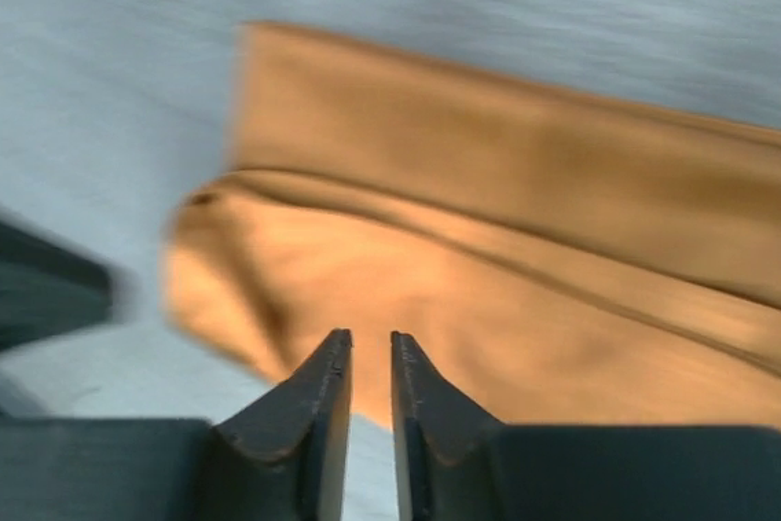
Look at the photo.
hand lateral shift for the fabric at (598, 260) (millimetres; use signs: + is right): 81
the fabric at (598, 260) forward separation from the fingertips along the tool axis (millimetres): 47
